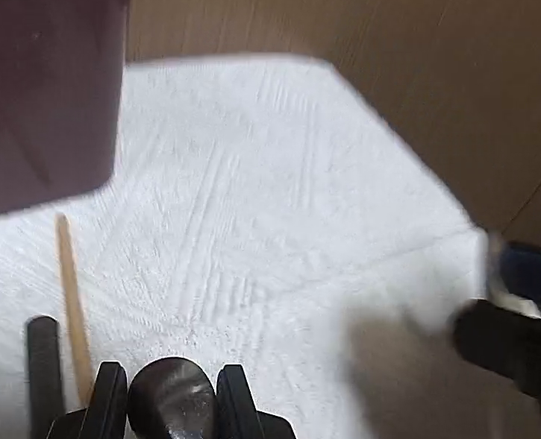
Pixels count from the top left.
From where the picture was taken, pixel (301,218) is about 212 millimetres away.
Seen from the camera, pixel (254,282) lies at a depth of 182 millimetres.
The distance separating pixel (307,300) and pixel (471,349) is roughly 77 millimetres.
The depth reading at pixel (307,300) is 182 millimetres.
